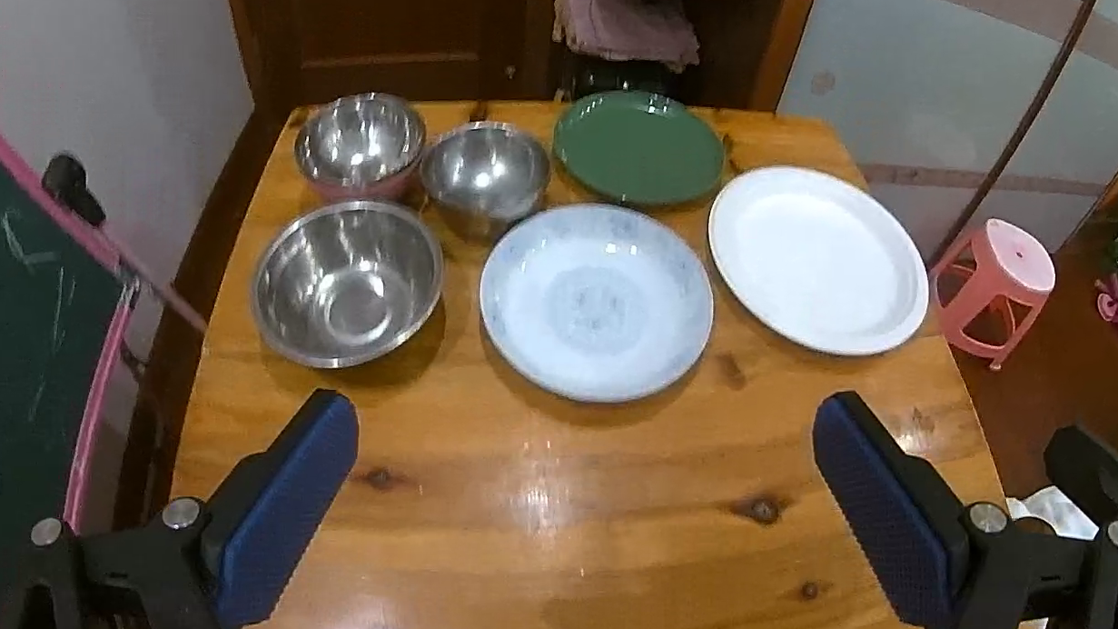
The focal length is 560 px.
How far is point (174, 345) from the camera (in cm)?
100.2
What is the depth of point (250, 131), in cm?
145.9
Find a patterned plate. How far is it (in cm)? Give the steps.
Position in the image: (594, 299)
Opposite edges: (479, 304), (713, 304)
Apparent size = 713 - 479 = 234 px
Real size ≈ 18.7 cm
Distance = focal length × real size / apparent size = 560 × 18.7 / 234 = 44.8 cm
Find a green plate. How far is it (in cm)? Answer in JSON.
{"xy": [636, 150], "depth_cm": 58.5}
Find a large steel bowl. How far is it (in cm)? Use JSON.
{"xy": [346, 284], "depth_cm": 43.2}
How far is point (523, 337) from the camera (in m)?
0.418
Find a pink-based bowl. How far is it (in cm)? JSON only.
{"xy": [358, 146], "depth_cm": 48.9}
